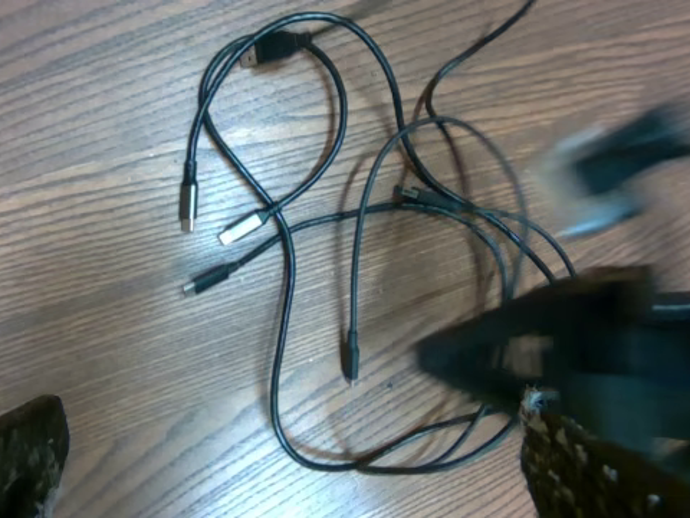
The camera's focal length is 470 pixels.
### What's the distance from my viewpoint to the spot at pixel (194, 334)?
~28.9 centimeters

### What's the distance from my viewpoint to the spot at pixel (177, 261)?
~28.3 centimeters

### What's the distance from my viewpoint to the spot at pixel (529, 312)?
~20.3 centimeters

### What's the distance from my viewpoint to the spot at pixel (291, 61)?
~30.4 centimeters

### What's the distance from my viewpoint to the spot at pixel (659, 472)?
~7.1 centimeters

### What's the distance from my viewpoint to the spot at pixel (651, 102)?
~41.9 centimeters

